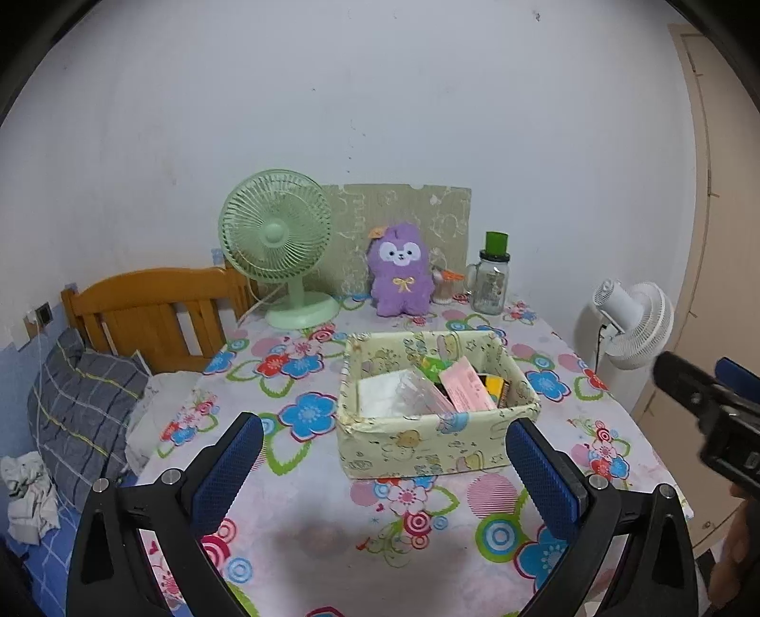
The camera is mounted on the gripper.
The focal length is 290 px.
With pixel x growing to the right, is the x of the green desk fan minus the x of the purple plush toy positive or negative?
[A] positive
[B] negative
B
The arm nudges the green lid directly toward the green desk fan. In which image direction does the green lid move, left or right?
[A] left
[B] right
A
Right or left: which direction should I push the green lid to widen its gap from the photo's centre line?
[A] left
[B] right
B
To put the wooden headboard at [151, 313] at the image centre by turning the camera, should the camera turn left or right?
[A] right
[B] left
B
